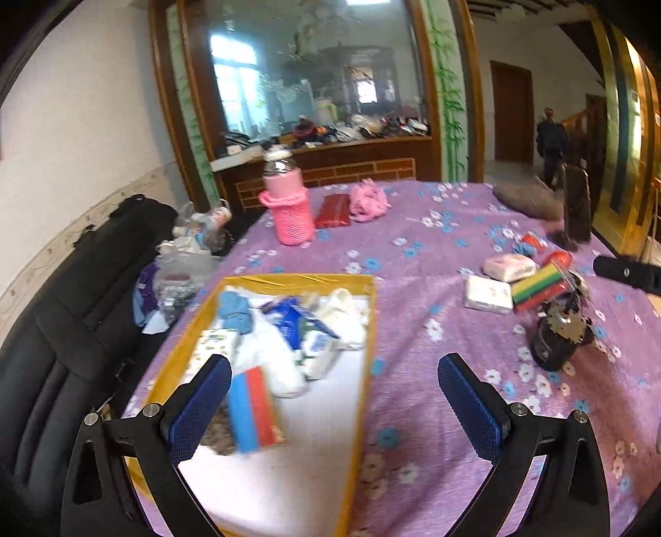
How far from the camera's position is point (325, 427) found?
0.205 m

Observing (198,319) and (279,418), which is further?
(198,319)

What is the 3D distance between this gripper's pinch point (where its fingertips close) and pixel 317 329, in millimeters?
118

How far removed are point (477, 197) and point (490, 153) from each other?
4266mm

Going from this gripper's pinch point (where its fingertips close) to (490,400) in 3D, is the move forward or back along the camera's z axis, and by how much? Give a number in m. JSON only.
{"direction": "back", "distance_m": 0.064}

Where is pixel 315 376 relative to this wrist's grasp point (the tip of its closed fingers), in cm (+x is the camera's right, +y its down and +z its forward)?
(-1.8, 5.7, 11.1)

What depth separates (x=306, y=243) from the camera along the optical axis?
1.593 feet

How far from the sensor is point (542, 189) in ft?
1.564

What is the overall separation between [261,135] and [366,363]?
149.6cm

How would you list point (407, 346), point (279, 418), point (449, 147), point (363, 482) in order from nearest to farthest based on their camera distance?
1. point (363, 482)
2. point (279, 418)
3. point (407, 346)
4. point (449, 147)

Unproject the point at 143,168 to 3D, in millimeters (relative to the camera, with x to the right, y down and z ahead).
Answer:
(-1207, -725, 1151)

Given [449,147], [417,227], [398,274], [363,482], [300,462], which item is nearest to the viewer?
[363,482]

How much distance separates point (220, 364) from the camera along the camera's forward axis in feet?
0.311

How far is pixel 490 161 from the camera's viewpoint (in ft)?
11.400

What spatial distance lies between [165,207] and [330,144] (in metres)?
0.956

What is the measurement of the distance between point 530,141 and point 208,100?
4.895 metres

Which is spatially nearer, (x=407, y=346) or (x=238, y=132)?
(x=407, y=346)

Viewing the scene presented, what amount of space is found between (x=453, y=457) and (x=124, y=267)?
1288 millimetres

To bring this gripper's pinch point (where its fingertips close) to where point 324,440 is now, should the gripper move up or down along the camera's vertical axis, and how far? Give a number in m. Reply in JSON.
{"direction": "down", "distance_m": 0.104}

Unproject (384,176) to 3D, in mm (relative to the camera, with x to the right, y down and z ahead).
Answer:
(248, -523, 1152)

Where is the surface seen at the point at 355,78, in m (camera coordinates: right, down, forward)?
(0.108, -1.053, 0.996)

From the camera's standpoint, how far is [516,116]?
2.837 meters

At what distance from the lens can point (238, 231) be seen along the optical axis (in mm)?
1171

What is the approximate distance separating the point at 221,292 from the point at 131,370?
0.759m

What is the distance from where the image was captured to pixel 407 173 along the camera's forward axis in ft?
3.736

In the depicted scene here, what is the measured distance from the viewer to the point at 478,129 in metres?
0.951

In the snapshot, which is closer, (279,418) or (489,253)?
(279,418)
